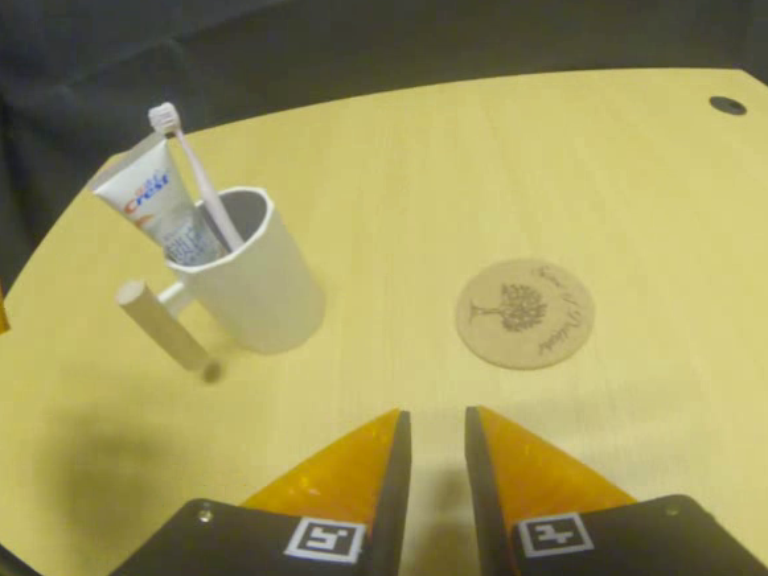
> Between the toothpaste and the image centre, which has the smaller pixel x-coordinate, the object or the centre?
[A] the centre
[B] the object
B
> To approach the toothpaste from the side away from the cup, do I come in from the right or left, in the camera view?
[A] left
[B] right
A
> If fog creeps into the image from the bottom edge, which of the cup or the toothpaste is swallowed first?
[A] the toothpaste
[B] the cup
B
